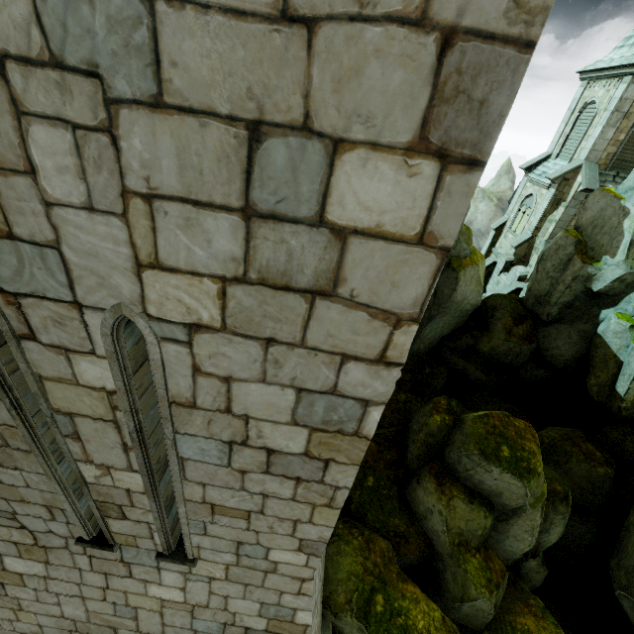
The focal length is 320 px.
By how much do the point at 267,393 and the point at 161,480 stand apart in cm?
183

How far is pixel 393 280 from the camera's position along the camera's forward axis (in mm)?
1553

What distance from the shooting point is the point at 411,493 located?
28.9ft

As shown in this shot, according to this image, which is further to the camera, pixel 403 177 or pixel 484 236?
pixel 484 236

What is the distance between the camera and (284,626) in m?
4.32

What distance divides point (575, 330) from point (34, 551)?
654 inches

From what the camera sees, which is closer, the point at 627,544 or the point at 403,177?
the point at 403,177

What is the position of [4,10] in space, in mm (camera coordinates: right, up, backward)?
(-1109, 1088, -1125)

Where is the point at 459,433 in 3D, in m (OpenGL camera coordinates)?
(3.89, -3.18, -8.66)

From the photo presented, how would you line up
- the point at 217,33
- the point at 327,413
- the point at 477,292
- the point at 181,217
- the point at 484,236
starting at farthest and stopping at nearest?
the point at 484,236, the point at 477,292, the point at 327,413, the point at 181,217, the point at 217,33

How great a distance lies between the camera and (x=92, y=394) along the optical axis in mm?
2275

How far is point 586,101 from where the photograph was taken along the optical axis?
20922 millimetres

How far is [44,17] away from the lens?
112cm

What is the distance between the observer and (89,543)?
3.77m

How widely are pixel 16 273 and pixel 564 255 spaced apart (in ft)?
51.0

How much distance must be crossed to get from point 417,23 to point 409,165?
428 millimetres

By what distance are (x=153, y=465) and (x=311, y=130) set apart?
9.60 feet

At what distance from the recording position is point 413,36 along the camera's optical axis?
1.06 meters

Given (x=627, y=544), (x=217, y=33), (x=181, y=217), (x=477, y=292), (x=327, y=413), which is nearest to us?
(x=217, y=33)

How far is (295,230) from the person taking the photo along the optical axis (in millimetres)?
1456

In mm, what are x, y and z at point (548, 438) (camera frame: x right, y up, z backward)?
(8329, -4369, -11414)

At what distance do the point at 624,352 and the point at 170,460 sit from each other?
1461 cm

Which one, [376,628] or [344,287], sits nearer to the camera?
[344,287]
